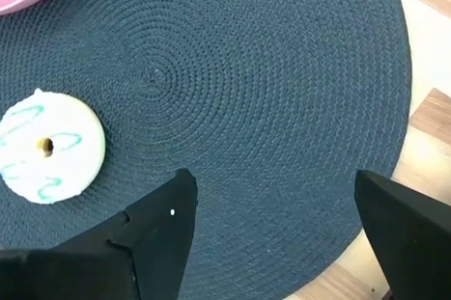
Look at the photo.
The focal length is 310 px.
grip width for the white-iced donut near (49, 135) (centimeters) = 8.1
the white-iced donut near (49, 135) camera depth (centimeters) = 22.7
